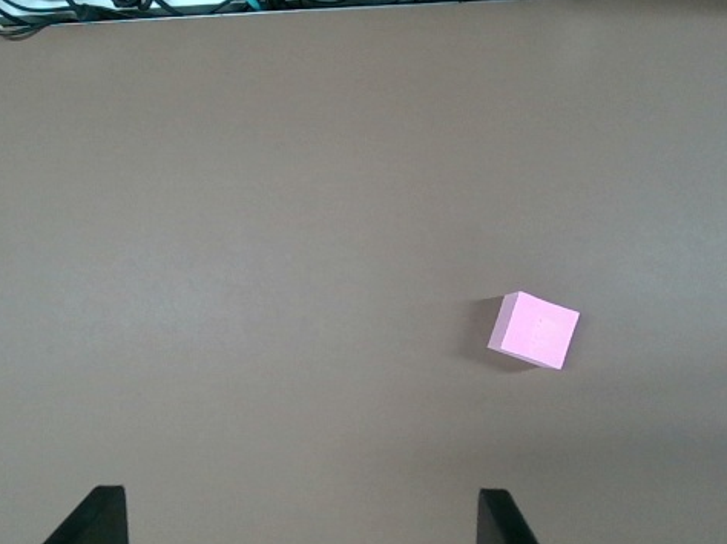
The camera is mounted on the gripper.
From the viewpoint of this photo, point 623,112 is 0.678 meters away.
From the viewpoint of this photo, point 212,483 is 0.630 meters away.
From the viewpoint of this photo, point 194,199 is 0.662 meters away.
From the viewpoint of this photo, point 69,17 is 0.683 meters away.
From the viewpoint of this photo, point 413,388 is 0.643 meters away.
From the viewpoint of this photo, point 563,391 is 0.644 meters away.
